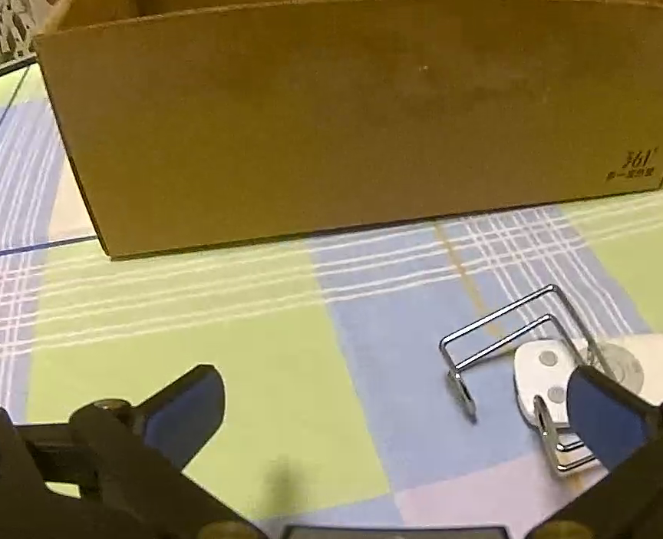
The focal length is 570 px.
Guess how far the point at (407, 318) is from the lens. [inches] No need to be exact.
around 10 in

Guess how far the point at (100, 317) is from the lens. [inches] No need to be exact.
around 10 in

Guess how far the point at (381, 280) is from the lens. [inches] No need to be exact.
around 11 in

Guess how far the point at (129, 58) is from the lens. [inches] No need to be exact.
around 8 in

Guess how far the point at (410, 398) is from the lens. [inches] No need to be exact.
around 9 in

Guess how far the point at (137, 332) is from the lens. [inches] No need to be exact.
around 10 in

